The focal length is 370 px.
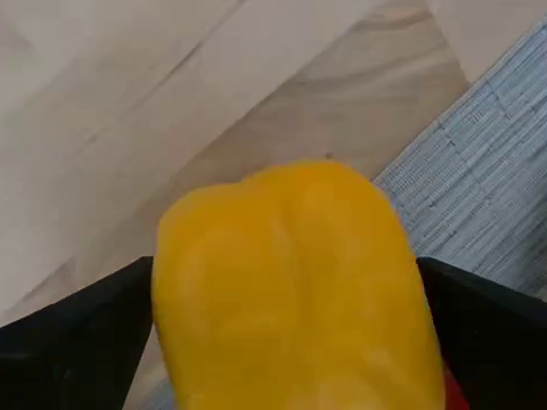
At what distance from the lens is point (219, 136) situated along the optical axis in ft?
0.410

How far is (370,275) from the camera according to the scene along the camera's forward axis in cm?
8.6

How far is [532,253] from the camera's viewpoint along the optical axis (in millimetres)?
163

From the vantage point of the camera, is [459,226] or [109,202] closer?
[109,202]

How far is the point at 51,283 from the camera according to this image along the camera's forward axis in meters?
0.122

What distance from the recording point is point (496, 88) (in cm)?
14.4

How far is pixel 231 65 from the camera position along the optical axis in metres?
0.121

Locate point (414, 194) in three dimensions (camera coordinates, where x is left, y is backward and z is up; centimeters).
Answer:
(-5.4, -14.5, 0.4)

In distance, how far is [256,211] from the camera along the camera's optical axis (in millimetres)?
87

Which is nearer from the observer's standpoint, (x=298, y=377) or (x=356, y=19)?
(x=298, y=377)

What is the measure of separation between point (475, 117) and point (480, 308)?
8.9 centimetres

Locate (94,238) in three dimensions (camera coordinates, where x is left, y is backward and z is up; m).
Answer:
(0.061, -0.122, -0.011)

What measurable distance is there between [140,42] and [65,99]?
29 millimetres

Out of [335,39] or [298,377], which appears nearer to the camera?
[298,377]

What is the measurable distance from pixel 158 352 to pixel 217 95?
9.6 centimetres

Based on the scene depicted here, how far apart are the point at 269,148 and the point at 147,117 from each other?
4.2cm

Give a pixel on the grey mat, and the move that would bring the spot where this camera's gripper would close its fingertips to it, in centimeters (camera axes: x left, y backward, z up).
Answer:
(512, 148), offset (-8.9, -4.2, 4.2)

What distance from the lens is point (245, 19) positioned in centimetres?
11.9

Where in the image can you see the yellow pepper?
(293, 284)
